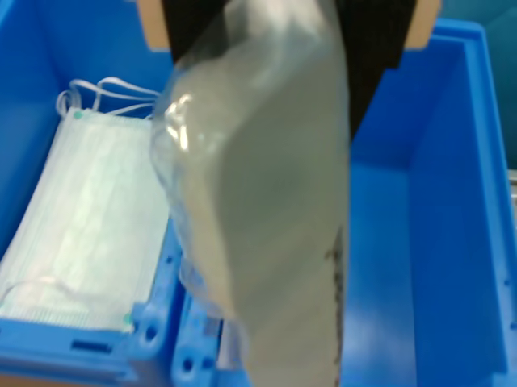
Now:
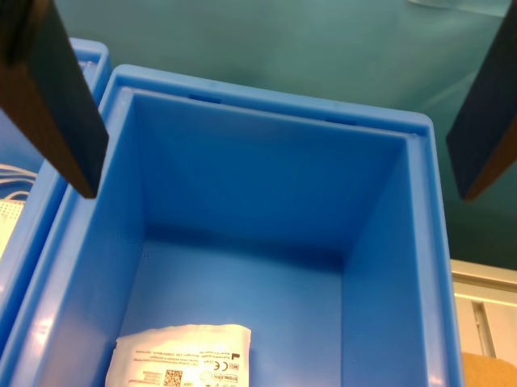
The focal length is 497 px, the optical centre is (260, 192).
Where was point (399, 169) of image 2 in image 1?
[459, 67]
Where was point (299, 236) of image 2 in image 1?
[372, 141]
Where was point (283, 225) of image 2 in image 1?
[360, 131]
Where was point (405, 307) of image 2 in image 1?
[467, 161]
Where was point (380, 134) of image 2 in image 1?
[444, 39]
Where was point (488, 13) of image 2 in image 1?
out of view
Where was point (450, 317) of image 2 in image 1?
[502, 155]
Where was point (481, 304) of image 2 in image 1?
out of view
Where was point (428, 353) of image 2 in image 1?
[487, 179]
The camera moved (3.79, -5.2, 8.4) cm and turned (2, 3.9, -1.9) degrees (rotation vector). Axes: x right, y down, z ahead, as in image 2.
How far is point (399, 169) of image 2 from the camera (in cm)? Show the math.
Same point in image 1: (459, 67)
Lens distortion: small
Without the rotation = (459, 67) rotated by (-2, -3.9, 1.9) degrees = (423, 94)
Disparity in y = 94 − 169 = -75 px
Pixels from centre = 94 − 192 = -98 px
Depth = (focal length × move down − pixels from centre × move ahead) ÷ disparity = (497 × (-5.2) − (-98) × 8.4) ÷ (-75) = (-2584.4 − (-823.2)) ÷ (-75) = -1761.2 ÷ (-75) = 23.5 cm
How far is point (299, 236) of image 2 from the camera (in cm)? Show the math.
Same point in image 1: (372, 141)
Lens distortion: small
Without the rotation = (372, 141) rotated by (-2, -3.9, 1.9) degrees = (338, 162)
Disparity in y = 162 − 236 = -74 px
Pixels from centre = 162 − 192 = -30 px
Depth = (focal length × move down − pixels from centre × move ahead) ÷ disparity = (497 × (-5.2) − (-30) × 8.4) ÷ (-74) = (-2584.4 − (-252)) ÷ (-74) = -2332.4 ÷ (-74) = 31.5 cm
